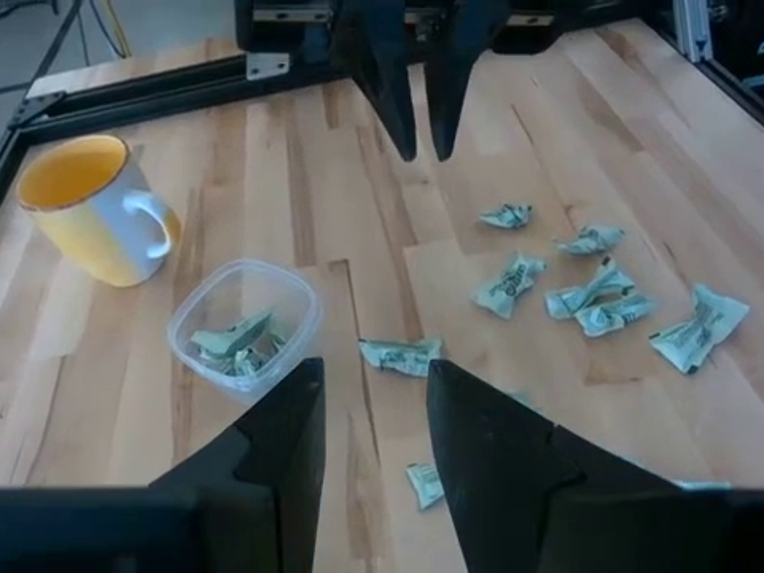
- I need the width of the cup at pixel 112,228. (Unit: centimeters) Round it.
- About 8 centimeters.
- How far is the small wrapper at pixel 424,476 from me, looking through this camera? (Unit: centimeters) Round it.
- About 29 centimeters.
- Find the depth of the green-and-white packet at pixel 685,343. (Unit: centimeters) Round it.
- About 31 centimeters.
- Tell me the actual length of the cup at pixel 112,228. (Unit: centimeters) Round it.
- About 12 centimeters.
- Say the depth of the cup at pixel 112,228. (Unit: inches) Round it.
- About 15 inches.
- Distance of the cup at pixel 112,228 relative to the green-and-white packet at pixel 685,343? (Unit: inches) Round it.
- About 15 inches.
